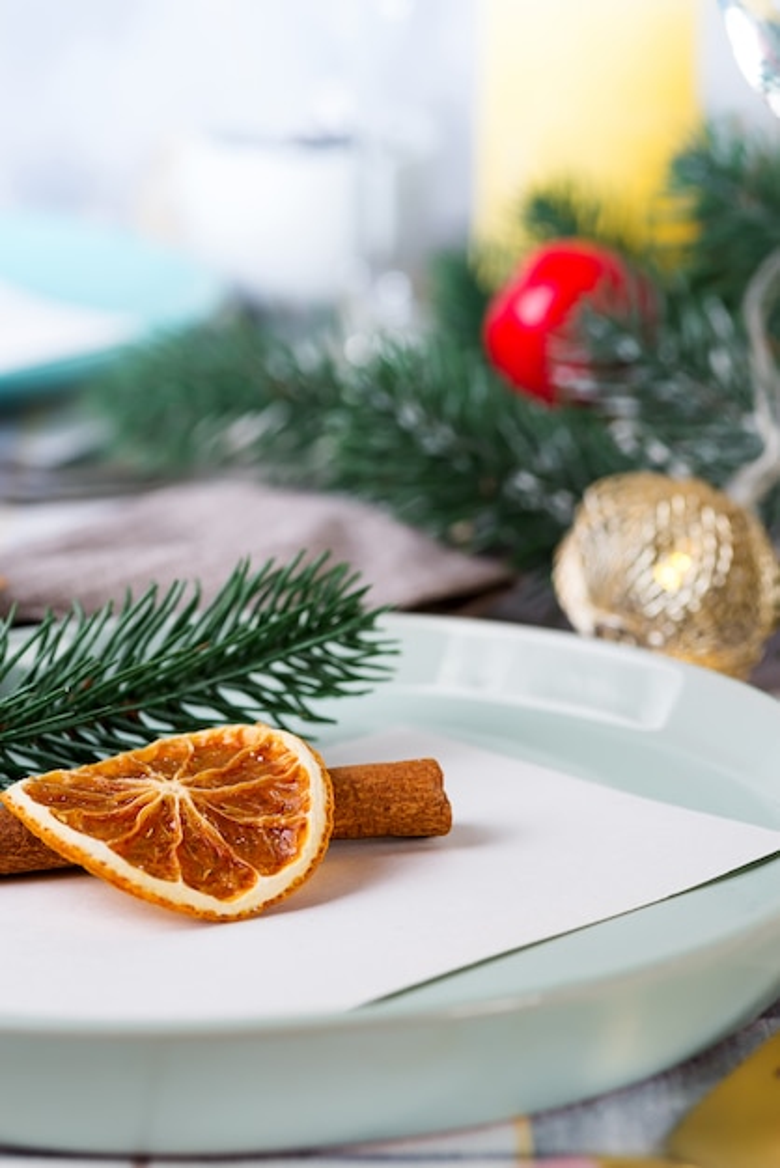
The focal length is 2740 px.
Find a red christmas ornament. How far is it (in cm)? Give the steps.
Location: (553, 314)
Endpoints: (508, 379), (603, 249)
Size in pixels = √((603 − 508)² + (379 − 249)²) = 161 px
Real size ≈ 4.6 cm
Distance from the camera = focal length × real size ÷ size in pixels = 2740 × 4.6 ÷ 161 = 78.3 cm
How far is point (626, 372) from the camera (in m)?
0.757
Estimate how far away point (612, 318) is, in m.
0.754
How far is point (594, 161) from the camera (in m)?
0.900
